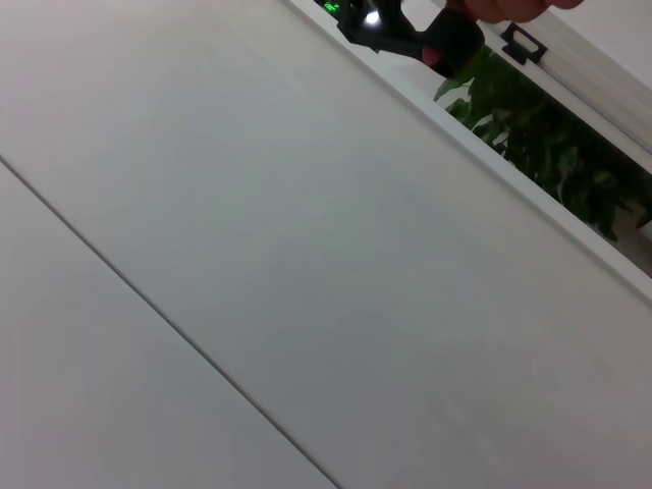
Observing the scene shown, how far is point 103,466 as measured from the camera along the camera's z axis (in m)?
0.44

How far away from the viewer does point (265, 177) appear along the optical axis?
714mm

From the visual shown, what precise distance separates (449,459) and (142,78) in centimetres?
53.6

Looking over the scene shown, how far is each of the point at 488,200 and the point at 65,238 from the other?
0.60 meters

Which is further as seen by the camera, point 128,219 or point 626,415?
point 626,415

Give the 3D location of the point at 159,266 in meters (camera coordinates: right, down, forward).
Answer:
(-0.158, 0.019, 0.565)

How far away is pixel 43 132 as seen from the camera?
604mm

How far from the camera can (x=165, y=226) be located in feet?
1.96

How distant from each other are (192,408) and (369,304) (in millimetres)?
232

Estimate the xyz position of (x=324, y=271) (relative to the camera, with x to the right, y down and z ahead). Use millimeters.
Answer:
(-9, 27, 657)

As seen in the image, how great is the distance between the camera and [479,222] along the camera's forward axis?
862 mm

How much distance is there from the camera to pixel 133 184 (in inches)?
24.16

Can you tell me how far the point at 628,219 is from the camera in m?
3.37

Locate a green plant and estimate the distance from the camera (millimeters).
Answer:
[540, 153], 3418 millimeters

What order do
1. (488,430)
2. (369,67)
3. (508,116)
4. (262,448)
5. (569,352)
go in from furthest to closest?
1. (508,116)
2. (369,67)
3. (569,352)
4. (488,430)
5. (262,448)

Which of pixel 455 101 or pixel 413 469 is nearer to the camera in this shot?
pixel 413 469

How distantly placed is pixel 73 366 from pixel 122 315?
0.197 feet

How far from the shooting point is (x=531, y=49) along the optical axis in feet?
6.58
